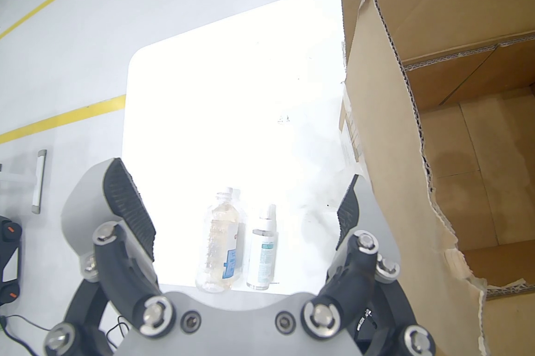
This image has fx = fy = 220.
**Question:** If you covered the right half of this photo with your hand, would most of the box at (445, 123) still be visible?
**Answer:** no

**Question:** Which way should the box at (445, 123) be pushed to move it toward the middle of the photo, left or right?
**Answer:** left

